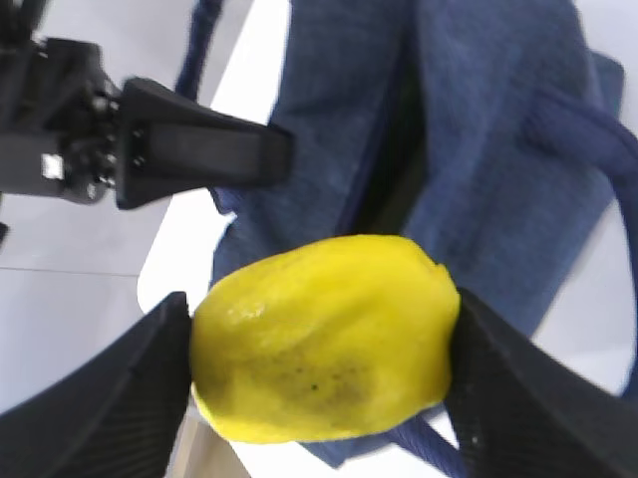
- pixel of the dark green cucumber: No dark green cucumber visible
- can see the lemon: True
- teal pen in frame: False
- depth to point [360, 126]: 18.7cm
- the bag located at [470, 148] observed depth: 17.4cm
